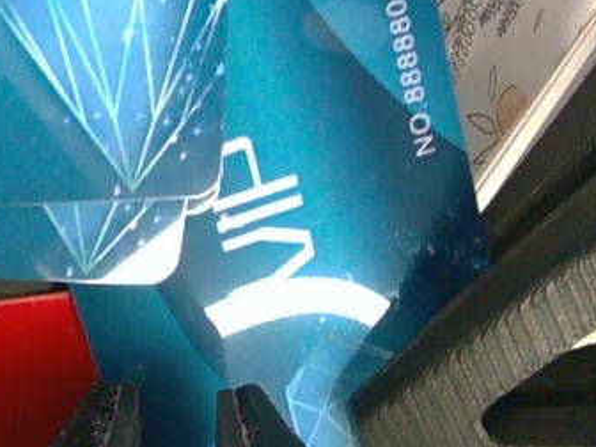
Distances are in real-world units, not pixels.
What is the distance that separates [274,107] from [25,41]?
3.3cm

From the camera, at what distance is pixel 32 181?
81 mm

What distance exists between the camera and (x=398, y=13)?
0.101 metres

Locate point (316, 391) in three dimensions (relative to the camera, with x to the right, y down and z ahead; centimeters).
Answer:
(0.2, 2.3, 11.0)

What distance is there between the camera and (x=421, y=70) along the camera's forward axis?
105 millimetres

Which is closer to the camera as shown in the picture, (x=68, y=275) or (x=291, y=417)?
(x=68, y=275)

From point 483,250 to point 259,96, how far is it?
3.9cm

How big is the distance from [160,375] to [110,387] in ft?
0.040

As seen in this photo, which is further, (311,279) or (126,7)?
(311,279)

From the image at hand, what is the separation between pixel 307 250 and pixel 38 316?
3.6 cm

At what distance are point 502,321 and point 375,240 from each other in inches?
0.75

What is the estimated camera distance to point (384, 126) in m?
0.104

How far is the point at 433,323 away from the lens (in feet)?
0.354

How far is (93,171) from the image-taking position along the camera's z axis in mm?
84

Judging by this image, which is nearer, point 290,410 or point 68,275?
point 68,275

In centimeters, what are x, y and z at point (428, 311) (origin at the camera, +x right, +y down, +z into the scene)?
(1.7, 1.2, 11.2)

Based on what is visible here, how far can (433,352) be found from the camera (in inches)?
4.11

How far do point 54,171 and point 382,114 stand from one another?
4.4 cm

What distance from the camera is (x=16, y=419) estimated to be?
9.3cm

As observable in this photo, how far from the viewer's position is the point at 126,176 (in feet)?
0.285

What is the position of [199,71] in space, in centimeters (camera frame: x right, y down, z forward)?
(-1.2, -1.8, 8.8)
